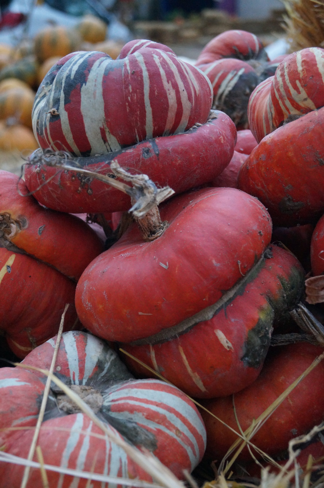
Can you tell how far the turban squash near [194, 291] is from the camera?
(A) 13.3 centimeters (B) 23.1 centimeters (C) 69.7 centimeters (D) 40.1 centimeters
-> C
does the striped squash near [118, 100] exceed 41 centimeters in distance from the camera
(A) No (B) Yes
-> B
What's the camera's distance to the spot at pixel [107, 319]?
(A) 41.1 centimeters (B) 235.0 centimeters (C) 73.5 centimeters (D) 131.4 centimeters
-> C
